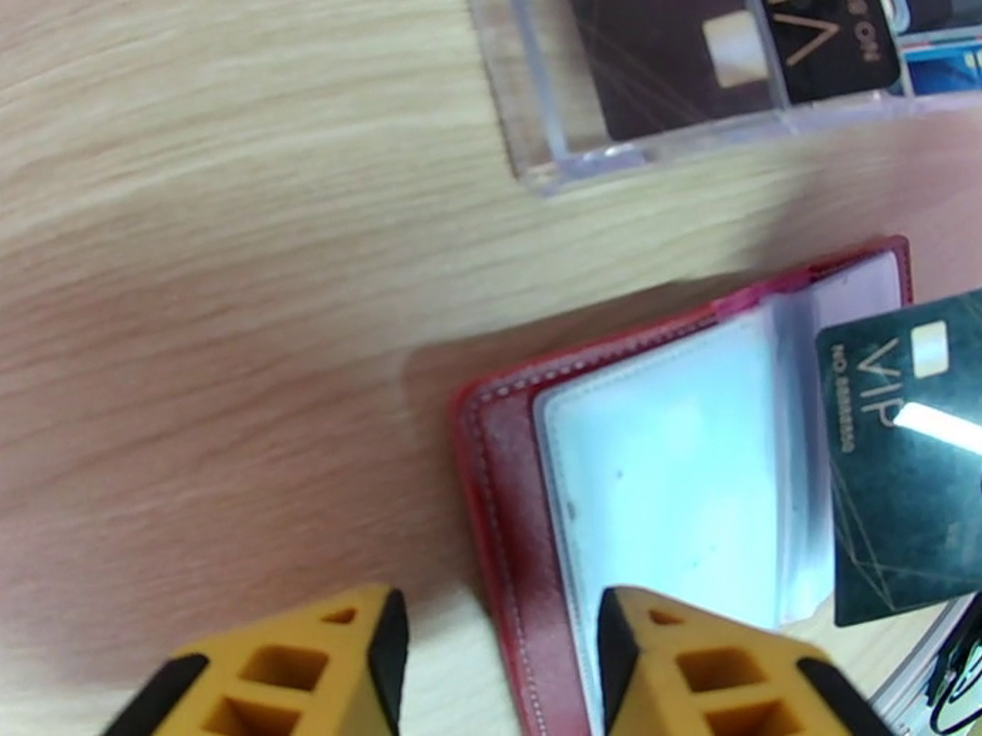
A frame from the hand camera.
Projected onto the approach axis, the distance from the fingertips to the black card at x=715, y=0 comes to 1 inch.
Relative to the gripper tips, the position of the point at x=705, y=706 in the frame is lower.
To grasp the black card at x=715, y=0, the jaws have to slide right.
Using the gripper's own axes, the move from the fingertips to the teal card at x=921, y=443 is 4 inches to the right, 0 inches up and 1 inch forward.
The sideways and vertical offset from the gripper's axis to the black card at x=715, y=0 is 1 inch to the right and 4 inches up.
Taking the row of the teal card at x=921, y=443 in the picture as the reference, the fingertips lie below it.
